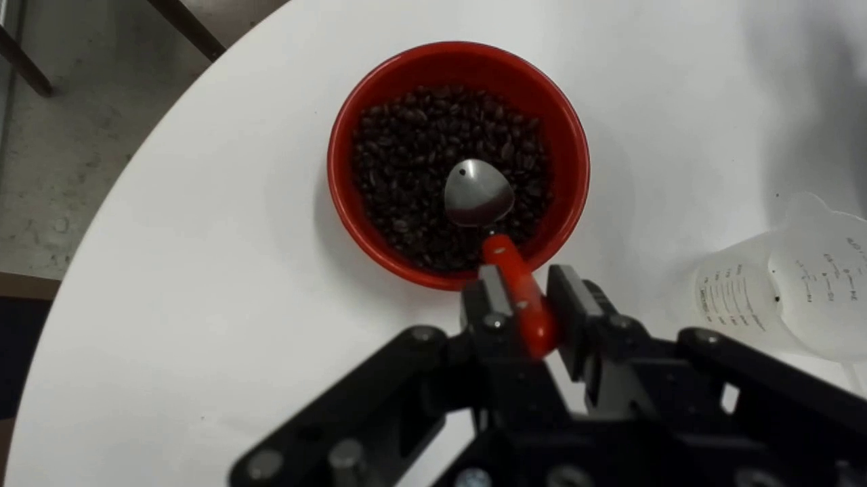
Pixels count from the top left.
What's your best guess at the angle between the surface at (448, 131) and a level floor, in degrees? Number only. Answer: 11
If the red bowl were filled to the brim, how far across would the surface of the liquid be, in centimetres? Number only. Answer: 15.0
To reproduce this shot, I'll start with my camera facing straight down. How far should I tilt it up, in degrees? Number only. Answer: 12
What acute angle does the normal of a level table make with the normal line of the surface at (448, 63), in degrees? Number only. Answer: 68
